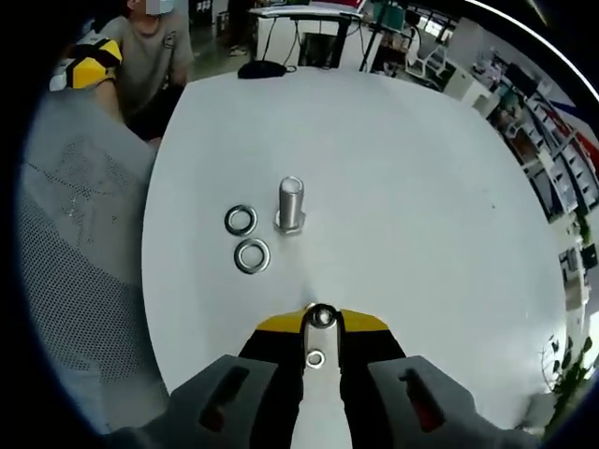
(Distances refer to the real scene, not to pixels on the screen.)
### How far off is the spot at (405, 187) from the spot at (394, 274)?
~12.7cm.

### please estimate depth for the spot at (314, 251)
~19.6cm.

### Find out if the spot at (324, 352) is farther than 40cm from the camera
No.

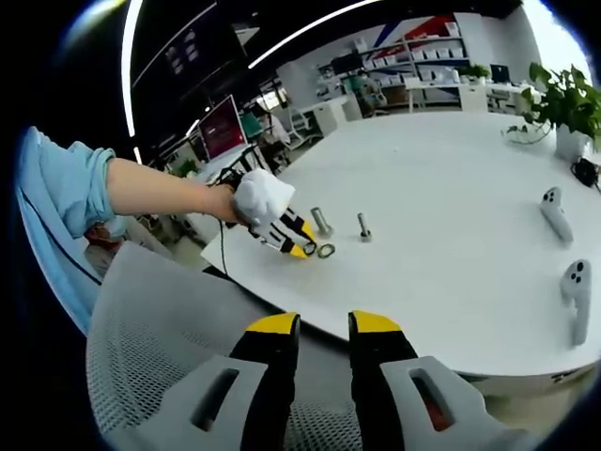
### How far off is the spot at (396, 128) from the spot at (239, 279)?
~88.3cm.

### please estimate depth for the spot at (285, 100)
~499.6cm.

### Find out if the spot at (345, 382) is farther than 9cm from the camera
Yes.

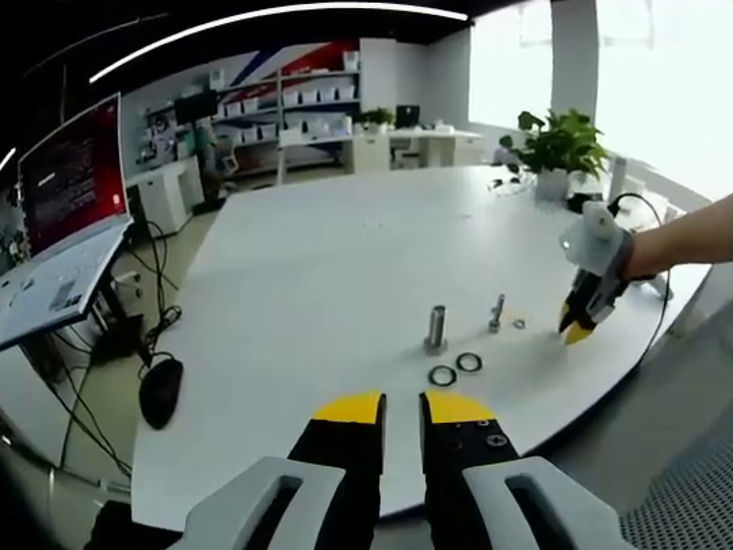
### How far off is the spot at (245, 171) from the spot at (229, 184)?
~87.0cm.

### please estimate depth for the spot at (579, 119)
~67.1cm.

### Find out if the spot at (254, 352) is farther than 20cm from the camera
Yes.

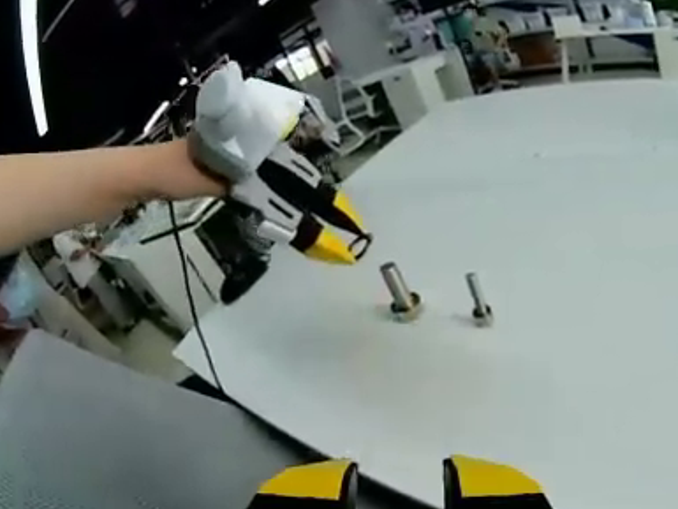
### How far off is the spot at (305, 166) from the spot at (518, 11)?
~577.0cm.

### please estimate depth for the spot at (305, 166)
~35.4cm.

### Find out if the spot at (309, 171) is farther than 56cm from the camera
No.

